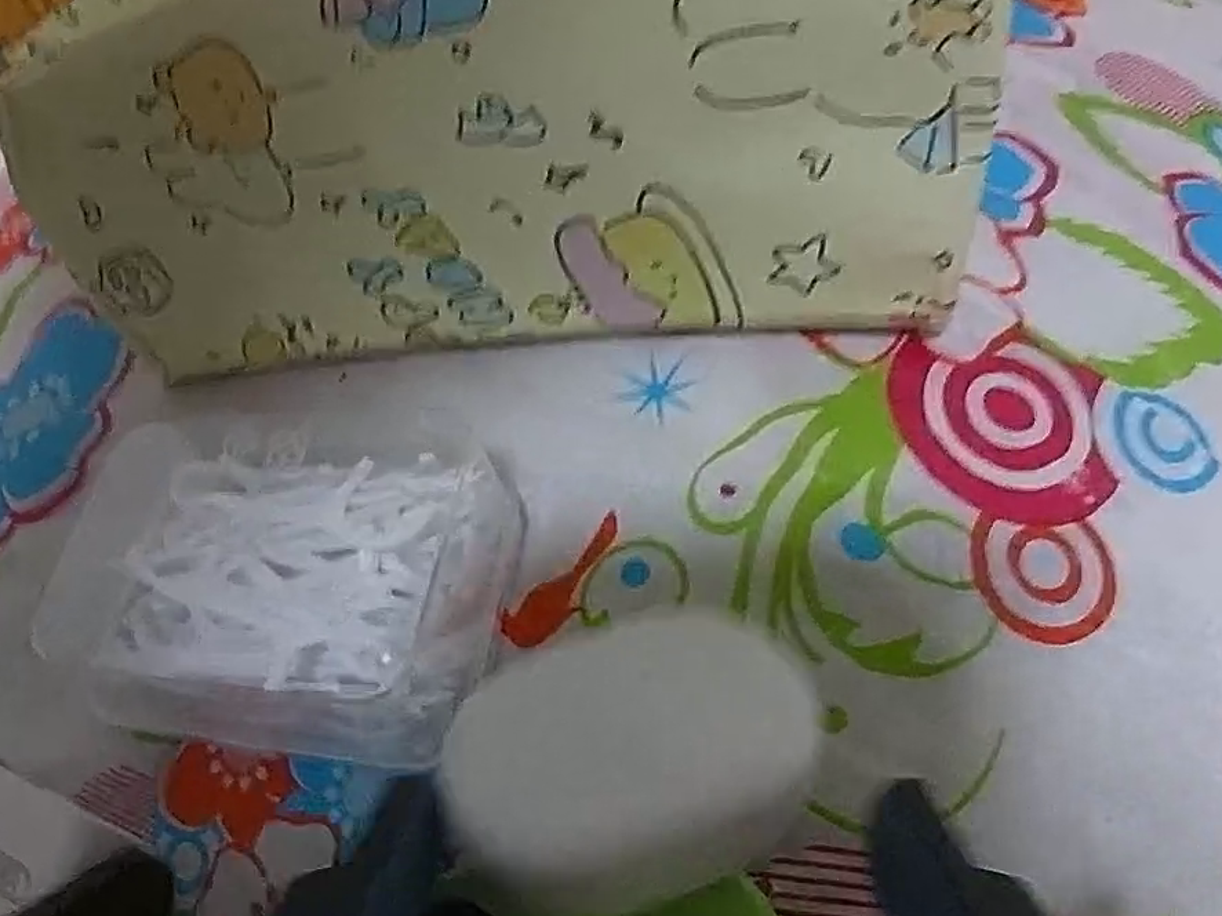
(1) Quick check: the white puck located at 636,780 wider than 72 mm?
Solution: nope
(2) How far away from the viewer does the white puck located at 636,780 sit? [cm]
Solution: about 10.9 cm
